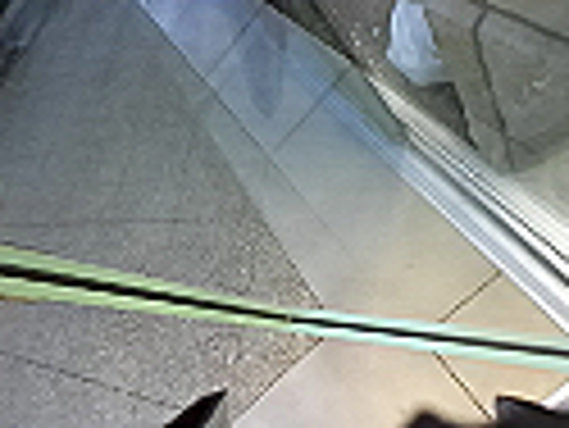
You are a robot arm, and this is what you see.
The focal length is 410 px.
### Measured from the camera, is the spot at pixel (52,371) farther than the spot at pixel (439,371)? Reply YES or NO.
YES

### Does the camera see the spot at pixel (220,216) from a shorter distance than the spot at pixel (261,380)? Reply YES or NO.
NO

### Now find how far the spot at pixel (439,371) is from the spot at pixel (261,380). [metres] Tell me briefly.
Close to 0.56 m.

